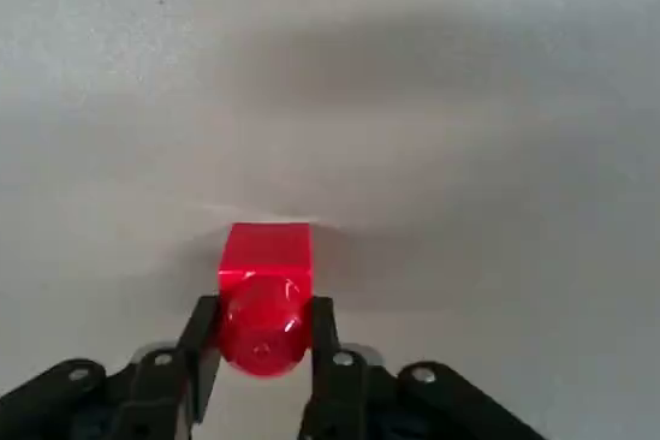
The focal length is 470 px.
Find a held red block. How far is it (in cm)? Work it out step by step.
Location: (265, 261)
Endpoints: (221, 299), (309, 299)
Size in pixels = 309 - 221 = 88 px
True size: about 2.7 cm
Distance from the camera = focal length * true size / size in pixels = 470 * 2.7 / 88 = 14.4 cm
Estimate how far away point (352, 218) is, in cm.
17.3
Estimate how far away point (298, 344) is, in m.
0.135
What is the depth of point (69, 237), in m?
0.175
